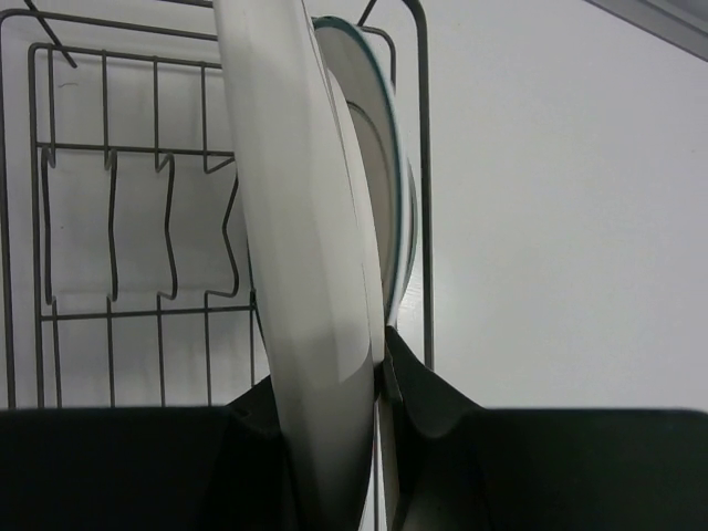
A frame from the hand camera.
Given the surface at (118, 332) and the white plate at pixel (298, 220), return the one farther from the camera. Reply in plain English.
Measured from the camera, the farther of the surface at (118, 332) and the white plate at pixel (298, 220) is the surface at (118, 332).
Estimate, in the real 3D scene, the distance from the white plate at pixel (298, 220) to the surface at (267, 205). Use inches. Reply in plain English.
The white plate at pixel (298, 220) and the surface at (267, 205) are 0.2 in apart.
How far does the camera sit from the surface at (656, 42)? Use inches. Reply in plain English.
The surface at (656, 42) appears at a camera distance of 18.0 in.
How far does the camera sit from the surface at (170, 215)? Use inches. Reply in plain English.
In camera coordinates, the surface at (170, 215) has a depth of 12.1 in.
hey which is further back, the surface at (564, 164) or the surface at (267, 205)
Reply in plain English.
Out of the surface at (564, 164) and the surface at (267, 205), the one further from the camera is the surface at (564, 164).
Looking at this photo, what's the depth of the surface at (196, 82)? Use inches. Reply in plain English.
The distance from the camera to the surface at (196, 82) is 12.2 in.
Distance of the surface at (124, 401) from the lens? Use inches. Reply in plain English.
Judging by eye, the surface at (124, 401) is 11.8 in from the camera.
